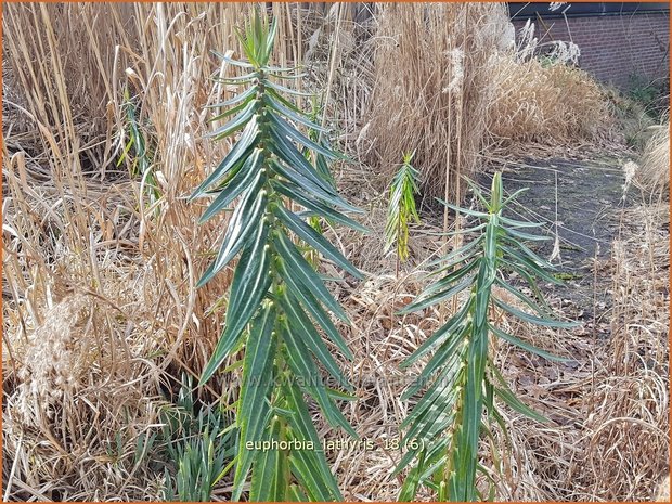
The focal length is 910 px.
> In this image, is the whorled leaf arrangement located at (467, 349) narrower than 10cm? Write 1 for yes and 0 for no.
0
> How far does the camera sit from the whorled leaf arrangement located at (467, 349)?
134.1cm.
